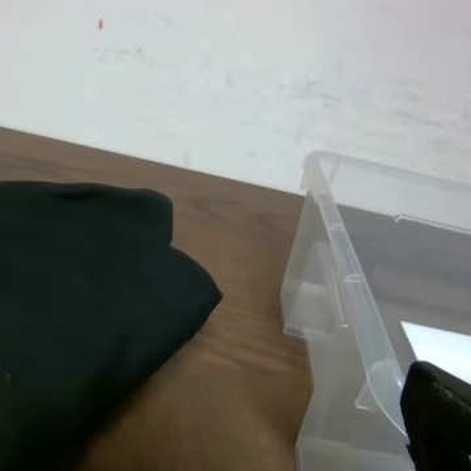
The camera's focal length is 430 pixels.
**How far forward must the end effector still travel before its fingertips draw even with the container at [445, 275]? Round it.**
Measured along the approach axis, the fingertips are short of the container at [445, 275] by 28 cm.

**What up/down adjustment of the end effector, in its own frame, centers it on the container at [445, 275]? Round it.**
The TCP, moving up or down in the gripper's frame to center on the container at [445, 275], needs to go 14 cm down.

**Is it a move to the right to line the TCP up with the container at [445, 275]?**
yes

